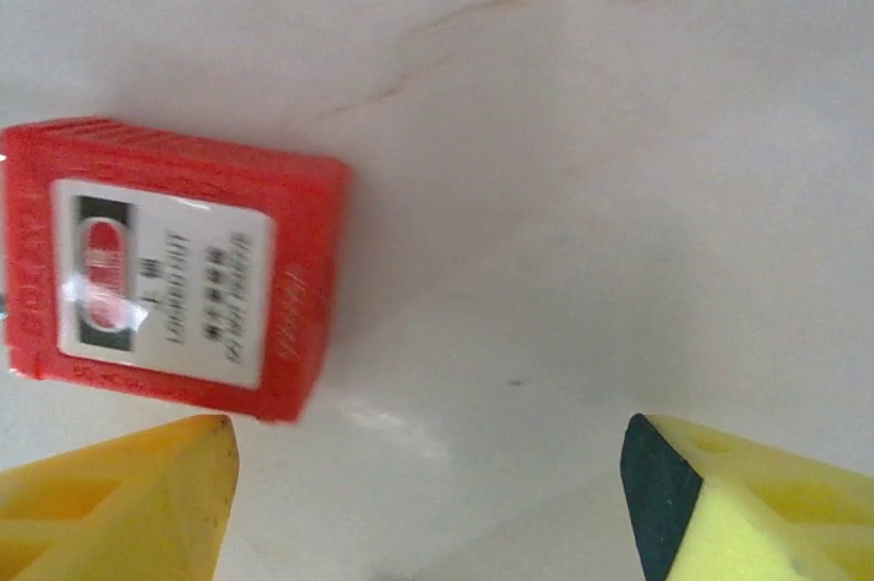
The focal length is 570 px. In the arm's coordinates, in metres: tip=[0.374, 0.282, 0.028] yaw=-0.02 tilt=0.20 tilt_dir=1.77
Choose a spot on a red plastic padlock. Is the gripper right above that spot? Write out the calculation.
Red plastic padlock: at (300, 273)
Going straight down, the gripper lands at: (434, 406)
Gap right in the image ≈ -0.018 m
Gap up in the image ≈ 0.033 m
Image right, in the arm's axes = (cos(yaw), sin(yaw)) = (cos(-0.02), sin(-0.02)) = (1.000, -0.020)
Image up, in the arm's axes = (-sin(yaw), cos(yaw)) = (0.020, 1.000)
Move = gap right × image right + gap up × image up = -0.018 × (1.000, -0.020) + 0.033 × (0.020, 1.000) = (-0.017, 0.033) m
New position = tip + move = (0.374, 0.282) + (-0.017, 0.033) = (0.357, 0.315) m
Distance to move = √((-0.017)² + 0.033²) = 0.037 m
Lined up (within 0.02 m)? 0.037 ≥ 0.02, so no
